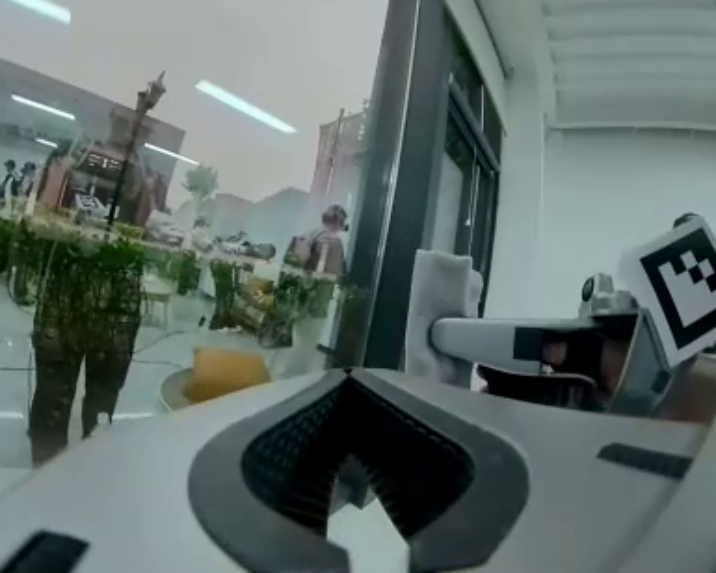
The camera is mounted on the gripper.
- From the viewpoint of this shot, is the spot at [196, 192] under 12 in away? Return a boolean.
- false
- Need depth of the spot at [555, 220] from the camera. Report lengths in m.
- Its depth is about 2.163 m.
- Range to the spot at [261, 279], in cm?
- It's roughly 65.9 cm from the lens.
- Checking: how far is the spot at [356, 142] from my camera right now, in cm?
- I'd estimate 85.3 cm.
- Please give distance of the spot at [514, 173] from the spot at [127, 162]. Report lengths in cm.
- It comes to 177.5 cm.
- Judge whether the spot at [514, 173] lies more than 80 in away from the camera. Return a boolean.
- false
